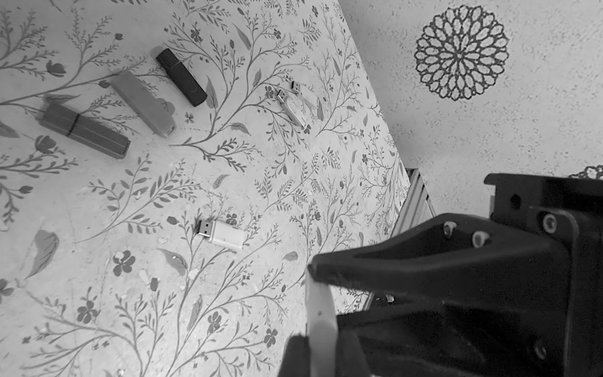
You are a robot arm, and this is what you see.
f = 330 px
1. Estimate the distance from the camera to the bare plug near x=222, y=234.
32.0 centimeters
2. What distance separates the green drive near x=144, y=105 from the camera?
27.8 centimeters
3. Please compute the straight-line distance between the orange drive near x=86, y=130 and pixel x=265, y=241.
18.4 centimeters
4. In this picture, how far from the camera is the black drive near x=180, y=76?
30.6 centimeters
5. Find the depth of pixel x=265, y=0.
42.2 centimeters
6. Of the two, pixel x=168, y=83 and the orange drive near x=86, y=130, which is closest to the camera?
the orange drive near x=86, y=130
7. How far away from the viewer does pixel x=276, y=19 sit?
43.3 centimeters
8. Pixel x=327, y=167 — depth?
46.9 centimeters
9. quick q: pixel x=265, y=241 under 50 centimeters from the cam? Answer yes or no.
yes
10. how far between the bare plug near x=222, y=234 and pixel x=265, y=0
28.9 centimeters
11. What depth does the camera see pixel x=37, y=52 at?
23.5 centimeters
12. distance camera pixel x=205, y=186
31.7 centimeters
